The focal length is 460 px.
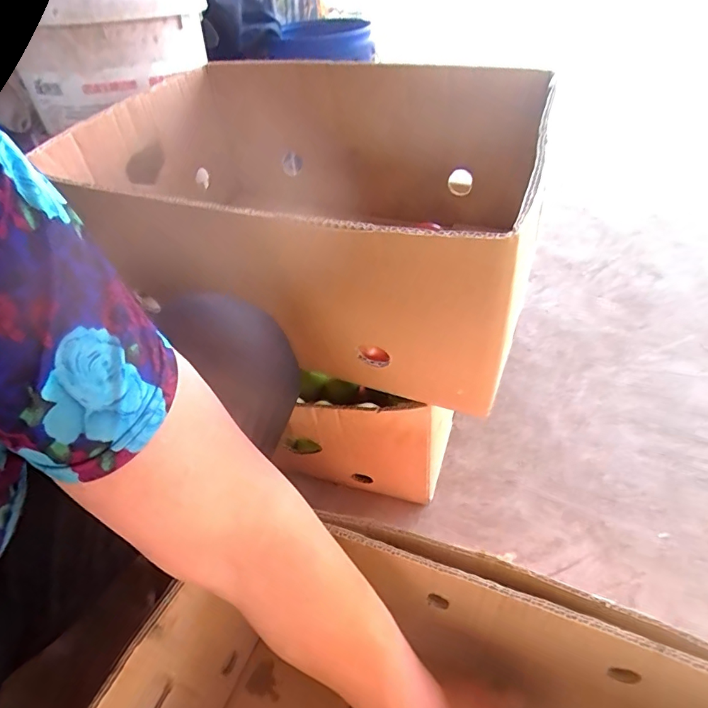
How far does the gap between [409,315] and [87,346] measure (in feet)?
0.804

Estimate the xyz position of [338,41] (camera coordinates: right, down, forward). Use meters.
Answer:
(-0.041, -0.820, 1.206)

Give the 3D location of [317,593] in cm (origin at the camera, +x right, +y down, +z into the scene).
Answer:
(-2.2, 14.1, 27.0)

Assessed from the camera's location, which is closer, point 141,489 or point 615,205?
point 141,489

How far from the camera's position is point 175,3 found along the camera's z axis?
2.123ft

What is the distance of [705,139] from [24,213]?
1034mm

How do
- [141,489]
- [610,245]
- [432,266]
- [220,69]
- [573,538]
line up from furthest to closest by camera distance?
[610,245]
[220,69]
[573,538]
[432,266]
[141,489]

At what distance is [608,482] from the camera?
0.628 metres

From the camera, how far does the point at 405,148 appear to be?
63.2 centimetres

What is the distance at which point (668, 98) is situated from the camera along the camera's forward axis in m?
0.667

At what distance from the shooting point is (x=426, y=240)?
0.311 meters

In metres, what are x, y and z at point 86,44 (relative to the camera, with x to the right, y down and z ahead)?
(-0.360, -0.416, 0.617)

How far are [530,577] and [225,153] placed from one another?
74.9 centimetres

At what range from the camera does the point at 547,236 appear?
110.4 centimetres

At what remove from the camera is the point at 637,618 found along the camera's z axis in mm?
322

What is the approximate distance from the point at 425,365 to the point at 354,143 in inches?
16.28

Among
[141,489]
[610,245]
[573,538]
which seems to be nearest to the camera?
[141,489]

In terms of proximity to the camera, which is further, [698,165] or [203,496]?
[698,165]

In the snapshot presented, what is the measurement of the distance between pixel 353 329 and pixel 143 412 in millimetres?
232

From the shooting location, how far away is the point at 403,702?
0.299 m

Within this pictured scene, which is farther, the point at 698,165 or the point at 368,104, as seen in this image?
the point at 698,165

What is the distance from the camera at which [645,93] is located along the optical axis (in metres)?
0.652

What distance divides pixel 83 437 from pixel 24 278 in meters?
0.068
